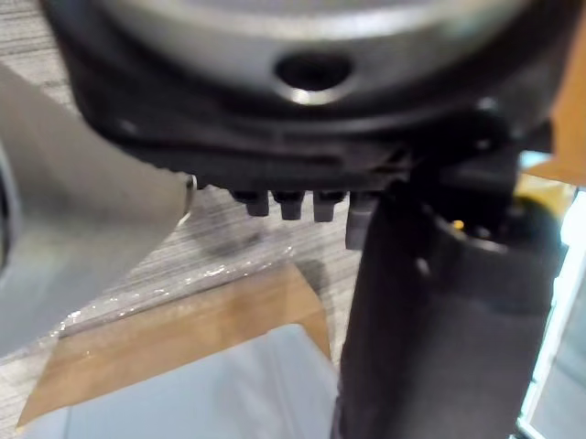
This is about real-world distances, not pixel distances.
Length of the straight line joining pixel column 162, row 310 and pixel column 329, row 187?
Approx. 0.635 m

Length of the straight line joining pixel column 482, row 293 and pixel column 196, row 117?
Approx. 0.055 m

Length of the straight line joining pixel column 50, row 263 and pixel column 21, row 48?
Approx. 0.545 m

